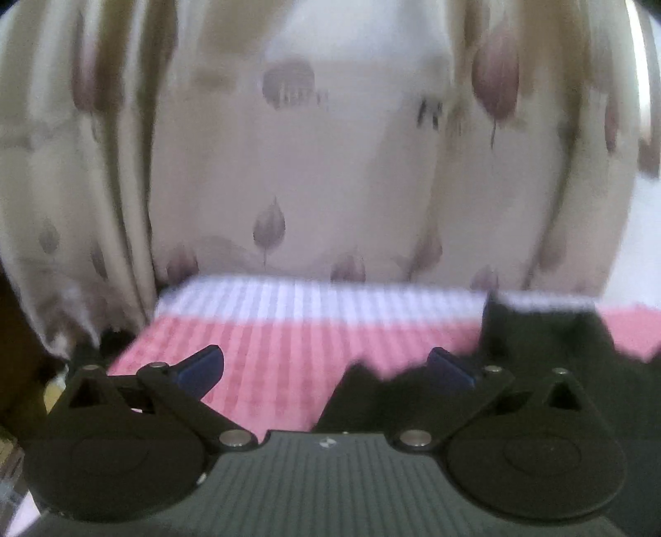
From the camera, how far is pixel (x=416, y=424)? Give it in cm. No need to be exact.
roughly 6 cm
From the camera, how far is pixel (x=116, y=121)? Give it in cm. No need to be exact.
roughly 34 cm
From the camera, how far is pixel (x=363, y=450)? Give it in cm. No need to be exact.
roughly 6 cm
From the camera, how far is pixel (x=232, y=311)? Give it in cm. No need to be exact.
roughly 44 cm
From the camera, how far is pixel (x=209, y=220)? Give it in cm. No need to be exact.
roughly 47 cm
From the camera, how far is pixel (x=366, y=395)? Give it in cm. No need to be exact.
roughly 24 cm
